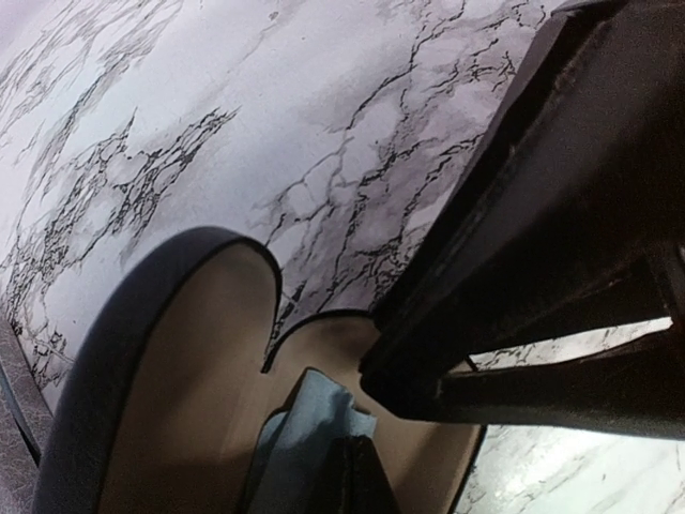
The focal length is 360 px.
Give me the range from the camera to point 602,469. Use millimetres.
That's 84 millimeters.
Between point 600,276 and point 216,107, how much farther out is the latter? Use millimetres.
Point 216,107 is 101 millimeters farther back.
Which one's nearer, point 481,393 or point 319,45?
The closer one is point 481,393.
